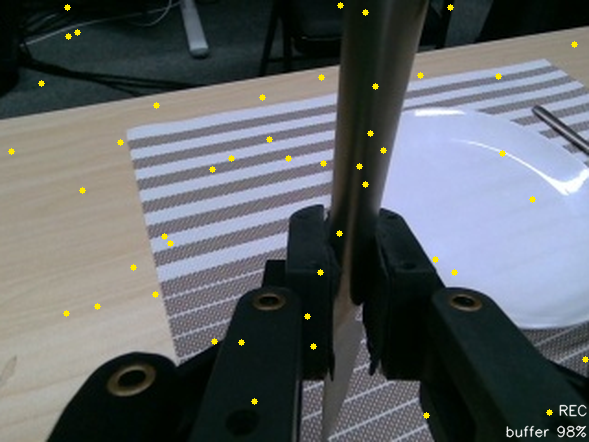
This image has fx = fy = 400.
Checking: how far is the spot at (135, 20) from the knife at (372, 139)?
The distance from the spot at (135, 20) to the knife at (372, 139) is 203.4 cm.
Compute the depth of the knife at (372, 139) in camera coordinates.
The z-distance from the camera to the knife at (372, 139) is 6.8 cm.
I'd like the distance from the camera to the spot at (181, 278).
The spot at (181, 278) sits 24.5 cm from the camera.
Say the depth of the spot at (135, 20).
The camera sees the spot at (135, 20) at a depth of 176.9 cm.
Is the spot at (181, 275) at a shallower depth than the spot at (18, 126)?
Yes
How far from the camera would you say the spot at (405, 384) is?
In camera coordinates, the spot at (405, 384) has a depth of 21.0 cm.
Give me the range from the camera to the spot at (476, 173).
The spot at (476, 173) appears at a camera distance of 30.7 cm.
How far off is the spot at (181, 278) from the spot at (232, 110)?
Going straight from the spot at (232, 110) to the spot at (181, 278) covers 17.2 cm.
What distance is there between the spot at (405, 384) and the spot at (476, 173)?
Straight-line distance, the spot at (405, 384) to the spot at (476, 173): 17.8 cm.
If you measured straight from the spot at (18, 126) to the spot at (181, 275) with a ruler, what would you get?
The distance from the spot at (18, 126) to the spot at (181, 275) is 20.2 cm.
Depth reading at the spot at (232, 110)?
Along the camera's viewing axis, the spot at (232, 110) is 35.3 cm out.
